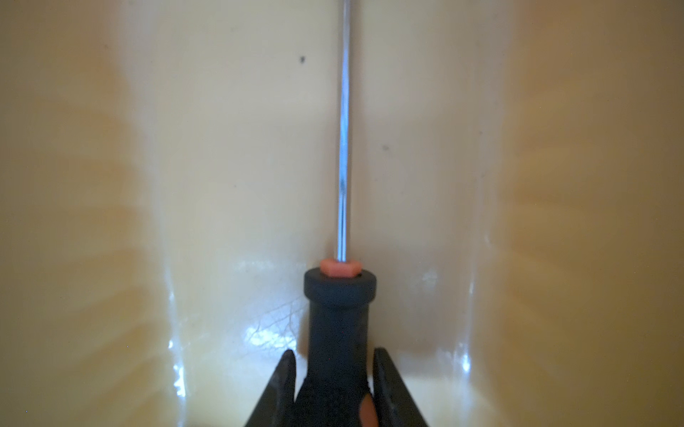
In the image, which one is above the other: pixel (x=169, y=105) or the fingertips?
Pixel (x=169, y=105) appears above the fingertips in the image.

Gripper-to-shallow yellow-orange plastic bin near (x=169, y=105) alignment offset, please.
6.6 cm left and 8.3 cm up should do it.

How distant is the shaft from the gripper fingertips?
Around 6.3 cm to the shaft.

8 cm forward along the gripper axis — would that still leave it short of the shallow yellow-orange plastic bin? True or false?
false

